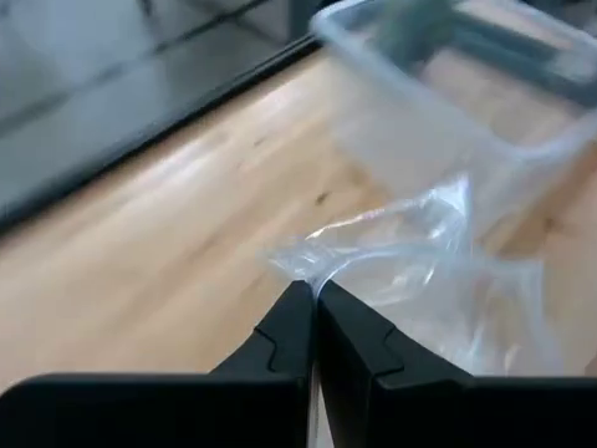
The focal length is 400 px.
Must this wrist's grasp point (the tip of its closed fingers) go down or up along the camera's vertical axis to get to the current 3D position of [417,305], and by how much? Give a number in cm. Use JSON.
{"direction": "down", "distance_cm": 5.6}

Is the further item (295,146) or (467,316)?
(295,146)

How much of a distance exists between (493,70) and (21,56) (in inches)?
95.70

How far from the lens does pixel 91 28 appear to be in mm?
2279

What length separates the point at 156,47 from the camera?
214.7 cm

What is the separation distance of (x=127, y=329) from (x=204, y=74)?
73.85 inches

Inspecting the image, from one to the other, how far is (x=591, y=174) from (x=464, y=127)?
0.279 meters

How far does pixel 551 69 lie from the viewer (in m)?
0.572

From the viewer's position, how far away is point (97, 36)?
7.304ft

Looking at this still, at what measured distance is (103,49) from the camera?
84.68 inches

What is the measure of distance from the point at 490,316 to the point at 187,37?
2.276m

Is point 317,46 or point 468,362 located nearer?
point 468,362

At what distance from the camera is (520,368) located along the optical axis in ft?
1.156

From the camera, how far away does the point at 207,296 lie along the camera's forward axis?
38.1 cm

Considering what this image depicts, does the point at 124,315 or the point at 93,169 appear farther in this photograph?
the point at 93,169

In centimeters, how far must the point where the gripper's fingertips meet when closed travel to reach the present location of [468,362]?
29.9

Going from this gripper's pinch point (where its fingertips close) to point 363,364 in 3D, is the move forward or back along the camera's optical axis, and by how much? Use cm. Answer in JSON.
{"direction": "back", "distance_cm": 4.6}

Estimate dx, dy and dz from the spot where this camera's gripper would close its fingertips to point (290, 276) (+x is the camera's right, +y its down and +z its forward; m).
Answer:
(-0.013, 0.032, 0.287)

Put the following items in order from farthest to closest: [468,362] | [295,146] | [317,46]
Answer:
[317,46], [295,146], [468,362]

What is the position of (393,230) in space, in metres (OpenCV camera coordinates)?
(0.100, 0.007, 0.433)

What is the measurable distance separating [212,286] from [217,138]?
0.693 feet

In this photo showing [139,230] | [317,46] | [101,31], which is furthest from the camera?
[101,31]

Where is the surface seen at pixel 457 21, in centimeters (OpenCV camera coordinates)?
(20.7, -26.5, 53.7)

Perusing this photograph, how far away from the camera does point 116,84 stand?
1.964m

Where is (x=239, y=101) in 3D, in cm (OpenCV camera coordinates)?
(-8.3, -17.0, 55.8)

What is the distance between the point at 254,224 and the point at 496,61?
45.6 cm

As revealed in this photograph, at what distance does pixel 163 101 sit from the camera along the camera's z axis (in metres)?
1.879
